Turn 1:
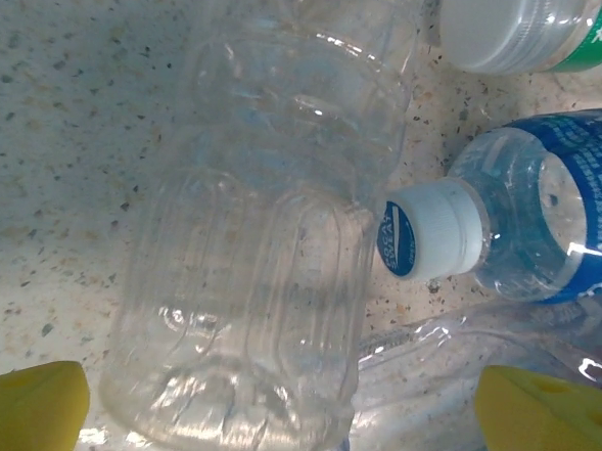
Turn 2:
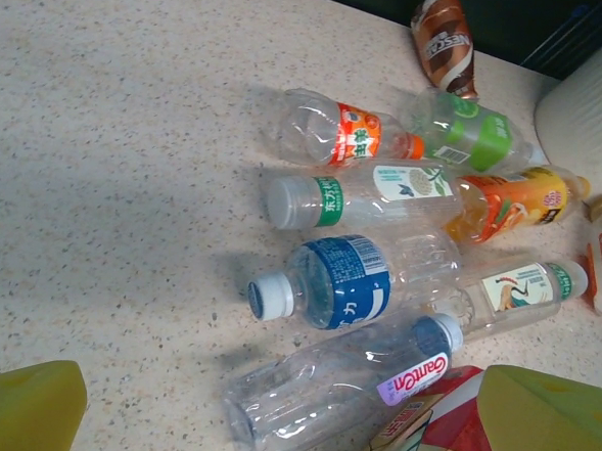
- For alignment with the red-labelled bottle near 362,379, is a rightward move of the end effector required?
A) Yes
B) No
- A) Yes
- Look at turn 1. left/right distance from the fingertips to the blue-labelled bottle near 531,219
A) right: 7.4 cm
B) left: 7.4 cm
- A) right: 7.4 cm
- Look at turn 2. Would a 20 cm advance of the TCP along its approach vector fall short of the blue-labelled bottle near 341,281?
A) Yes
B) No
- B) No
